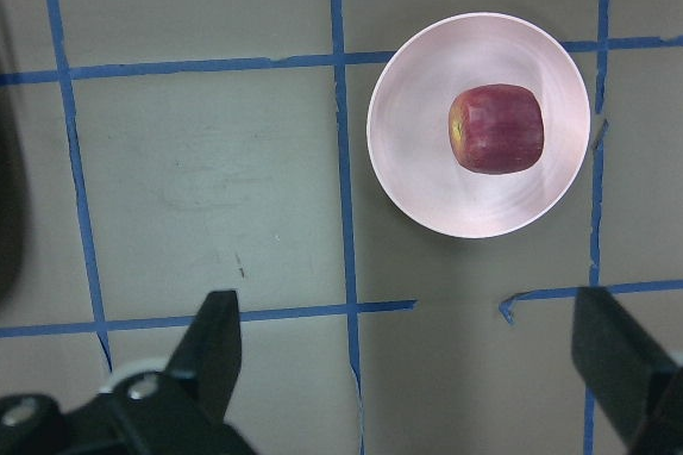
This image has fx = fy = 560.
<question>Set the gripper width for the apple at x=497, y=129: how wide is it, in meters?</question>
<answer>About 0.075 m, judging by the image.</answer>
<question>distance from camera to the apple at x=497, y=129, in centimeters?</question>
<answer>Depth: 42.9 cm.</answer>
